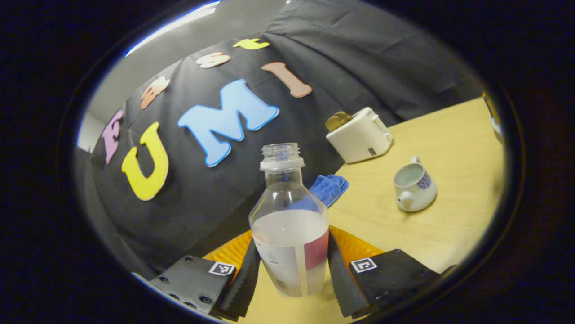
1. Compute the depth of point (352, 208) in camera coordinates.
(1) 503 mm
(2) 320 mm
2
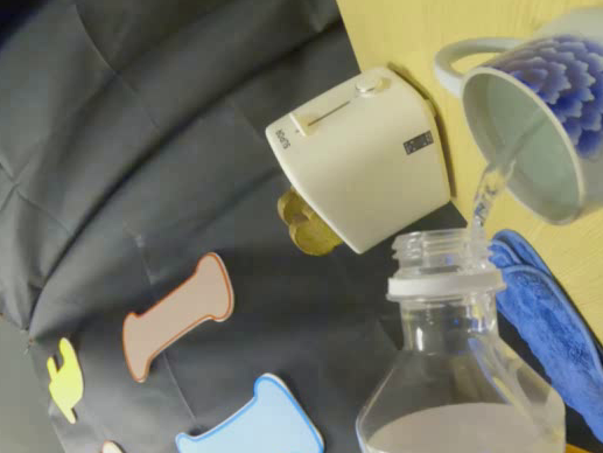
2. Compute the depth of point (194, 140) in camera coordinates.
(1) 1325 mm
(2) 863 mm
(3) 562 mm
3
